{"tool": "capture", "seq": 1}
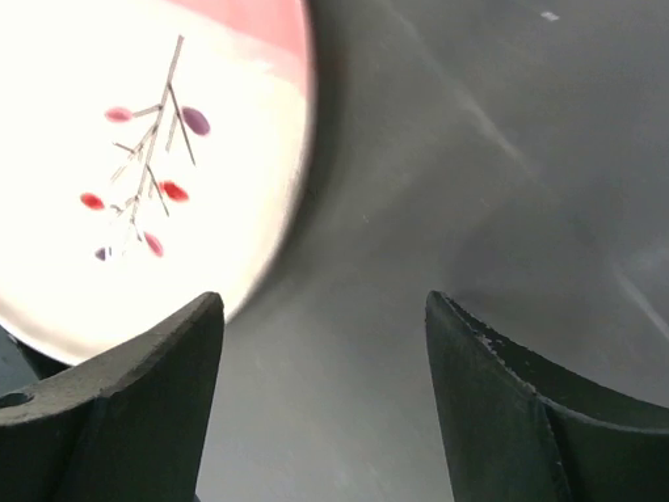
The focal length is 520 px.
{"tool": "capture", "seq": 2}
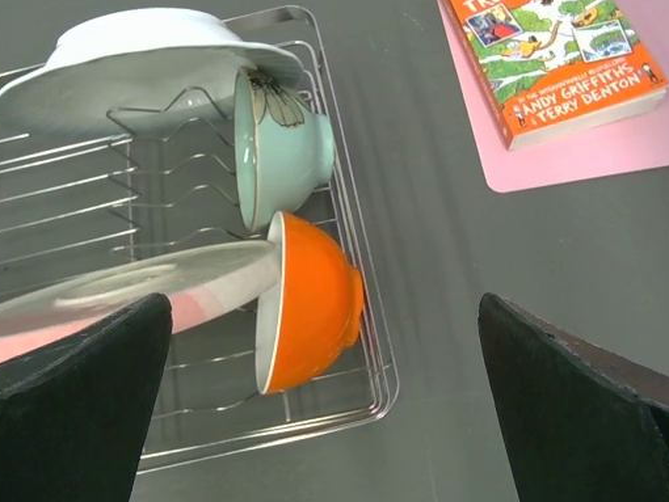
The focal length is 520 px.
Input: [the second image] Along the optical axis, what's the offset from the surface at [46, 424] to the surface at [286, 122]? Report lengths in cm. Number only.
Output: 25.1
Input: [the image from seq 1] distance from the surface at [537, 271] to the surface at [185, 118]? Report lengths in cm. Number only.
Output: 11.8
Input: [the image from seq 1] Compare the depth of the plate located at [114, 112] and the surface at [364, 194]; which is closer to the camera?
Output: surface at [364, 194]
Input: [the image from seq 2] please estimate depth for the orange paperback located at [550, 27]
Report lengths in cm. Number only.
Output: 45.0
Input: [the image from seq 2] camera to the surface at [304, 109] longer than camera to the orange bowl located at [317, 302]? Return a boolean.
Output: True
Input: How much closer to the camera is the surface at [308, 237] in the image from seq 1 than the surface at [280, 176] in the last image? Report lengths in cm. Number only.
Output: 17.2
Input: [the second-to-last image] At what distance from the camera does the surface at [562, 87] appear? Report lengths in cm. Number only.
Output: 12.7
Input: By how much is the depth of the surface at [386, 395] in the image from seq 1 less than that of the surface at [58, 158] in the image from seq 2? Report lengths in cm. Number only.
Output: 33.0
